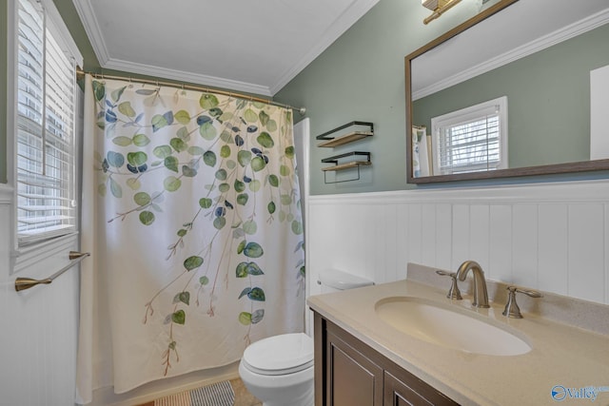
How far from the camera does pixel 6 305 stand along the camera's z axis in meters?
0.82

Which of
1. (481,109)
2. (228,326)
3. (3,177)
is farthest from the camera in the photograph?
(228,326)

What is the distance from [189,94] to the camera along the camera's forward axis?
6.38 feet

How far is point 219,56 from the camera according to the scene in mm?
2230

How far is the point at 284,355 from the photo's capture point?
5.03ft

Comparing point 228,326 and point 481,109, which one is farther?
point 228,326

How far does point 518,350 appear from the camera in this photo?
0.82 m

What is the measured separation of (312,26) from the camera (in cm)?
187

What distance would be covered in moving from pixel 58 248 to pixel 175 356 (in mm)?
1071

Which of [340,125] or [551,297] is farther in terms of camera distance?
[340,125]

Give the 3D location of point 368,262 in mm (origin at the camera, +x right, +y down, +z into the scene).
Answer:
(355, 332, 1633)

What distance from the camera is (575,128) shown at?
0.86 metres

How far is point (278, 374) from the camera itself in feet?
4.60

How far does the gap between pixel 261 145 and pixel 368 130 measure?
33.8 inches

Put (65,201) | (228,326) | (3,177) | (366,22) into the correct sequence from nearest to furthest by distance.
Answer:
(3,177)
(65,201)
(366,22)
(228,326)

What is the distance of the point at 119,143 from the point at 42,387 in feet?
4.09

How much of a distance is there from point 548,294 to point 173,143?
199cm

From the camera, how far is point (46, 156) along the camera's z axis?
117 centimetres

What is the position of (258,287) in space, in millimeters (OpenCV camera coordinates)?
(-339, 622, 2168)

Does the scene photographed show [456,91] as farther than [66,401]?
No

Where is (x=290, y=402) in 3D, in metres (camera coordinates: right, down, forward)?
(-0.07, 0.99, 1.46)

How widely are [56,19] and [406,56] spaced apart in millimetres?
1514

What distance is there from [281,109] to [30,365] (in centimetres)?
195
